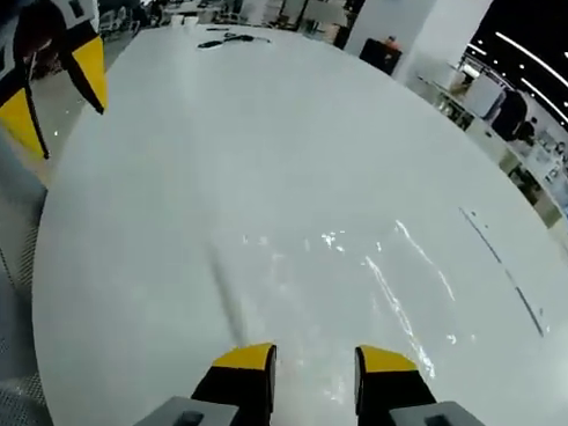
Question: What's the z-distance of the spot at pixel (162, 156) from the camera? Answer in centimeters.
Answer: 25.7 centimeters

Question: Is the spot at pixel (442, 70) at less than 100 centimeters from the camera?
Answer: nope

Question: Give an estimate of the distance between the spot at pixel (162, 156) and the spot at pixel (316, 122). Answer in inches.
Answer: 10.0 inches

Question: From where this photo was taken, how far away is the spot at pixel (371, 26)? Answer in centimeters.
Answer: 204.7 centimeters

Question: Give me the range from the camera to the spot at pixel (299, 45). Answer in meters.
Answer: 0.967 meters

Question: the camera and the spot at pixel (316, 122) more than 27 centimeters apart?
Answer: yep

